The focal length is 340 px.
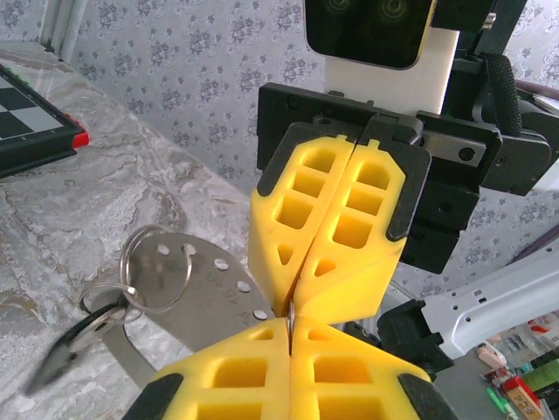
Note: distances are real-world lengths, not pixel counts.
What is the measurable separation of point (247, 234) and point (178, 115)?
0.311 metres

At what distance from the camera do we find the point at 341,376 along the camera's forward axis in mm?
73

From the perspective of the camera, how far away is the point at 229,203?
613 mm

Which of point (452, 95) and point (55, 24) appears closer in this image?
point (452, 95)

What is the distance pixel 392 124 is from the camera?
0.418 ft

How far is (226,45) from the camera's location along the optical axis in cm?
63.0

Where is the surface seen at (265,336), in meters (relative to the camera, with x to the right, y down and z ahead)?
(-0.004, 0.030, 0.081)

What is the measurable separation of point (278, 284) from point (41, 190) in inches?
16.83

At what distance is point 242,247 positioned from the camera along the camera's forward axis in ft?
1.806

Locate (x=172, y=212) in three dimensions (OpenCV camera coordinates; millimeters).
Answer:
(-167, 2, 514)

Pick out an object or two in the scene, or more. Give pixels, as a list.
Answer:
- flat silver metal tag (188,297)
- keyring (157,269)
- dark-headed key (74,343)

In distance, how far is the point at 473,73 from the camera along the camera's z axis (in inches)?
7.44

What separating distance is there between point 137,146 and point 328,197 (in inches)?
21.42

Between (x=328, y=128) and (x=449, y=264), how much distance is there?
677 millimetres

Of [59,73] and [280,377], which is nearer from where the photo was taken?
[280,377]

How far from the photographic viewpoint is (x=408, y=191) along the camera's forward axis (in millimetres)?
109

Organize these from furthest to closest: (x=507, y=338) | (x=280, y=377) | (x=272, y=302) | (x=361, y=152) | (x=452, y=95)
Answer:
1. (x=507, y=338)
2. (x=452, y=95)
3. (x=361, y=152)
4. (x=272, y=302)
5. (x=280, y=377)

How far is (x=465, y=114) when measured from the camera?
0.656ft
